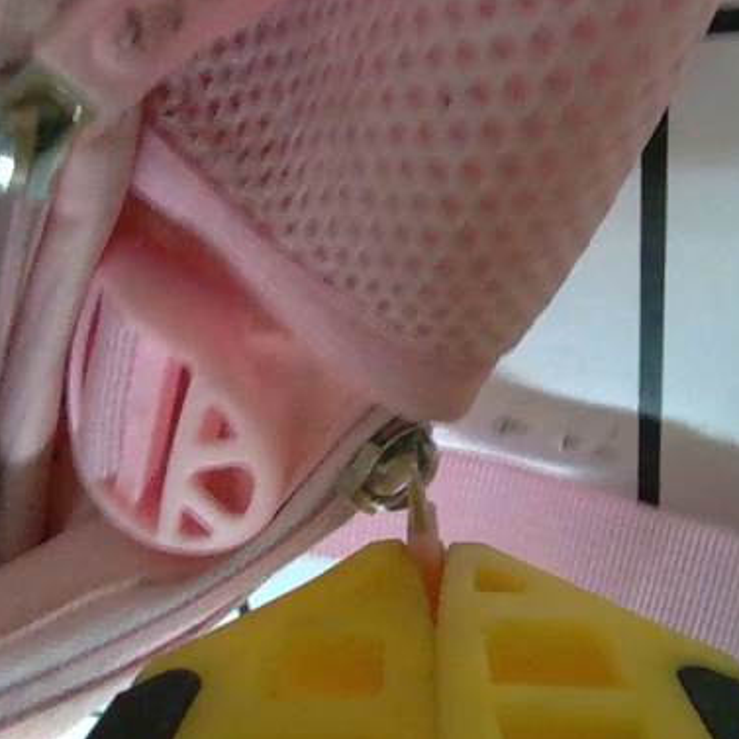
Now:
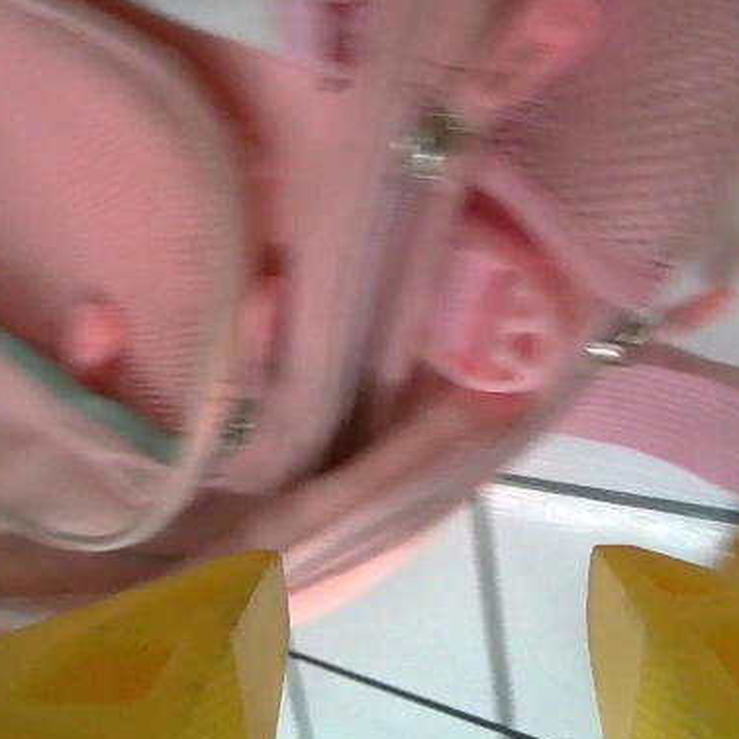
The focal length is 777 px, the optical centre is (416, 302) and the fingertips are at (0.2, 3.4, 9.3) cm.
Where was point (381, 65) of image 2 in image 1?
out of view
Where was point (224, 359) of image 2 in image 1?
out of view
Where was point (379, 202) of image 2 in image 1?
out of view
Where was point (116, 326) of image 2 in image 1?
out of view
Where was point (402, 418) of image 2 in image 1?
[38, 541]
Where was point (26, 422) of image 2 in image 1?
out of view
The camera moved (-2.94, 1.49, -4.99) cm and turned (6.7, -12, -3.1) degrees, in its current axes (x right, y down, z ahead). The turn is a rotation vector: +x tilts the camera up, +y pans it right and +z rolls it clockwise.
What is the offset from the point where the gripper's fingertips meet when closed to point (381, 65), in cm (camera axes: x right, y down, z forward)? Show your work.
Same point in image 1: out of view, so can't triangulate
Depth ≈ 14.3 cm
Right of the camera = (x - centre x) × depth / focal length = (381 - 416) × 14.3 / 777 = -0.6 cm
Down from the camera = (y - centre y) × depth / focal length = (65 - 302) × 14.3 / 777 = -4.4 cm
Offset = (right, down, depth) - fingertips = (-0.6, -4.4, 14.3) - (0.2, 3.4, 9.3) = (-0.8, -7.8, 5.0) cm
Is that point where the fingertips would close? no
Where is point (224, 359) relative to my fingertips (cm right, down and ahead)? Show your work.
Same point in image 1: out of view, so can't triangulate
Depth ≈ 18.0 cm
Right of the camera = (x - centre x) × depth / focal length = (224 - 416) × 18.0 / 777 = -4.4 cm
Down from the camera = (y - centre y) × depth / focal length = (359 - 302) × 18.0 / 777 = 1.3 cm
Offset = (right, down, depth) - fingertips = (-4.4, 1.3, 18.0) - (0.2, 3.4, 9.3) = (-4.6, -2.1, 8.7) cm
Is that point where the fingertips would close? no
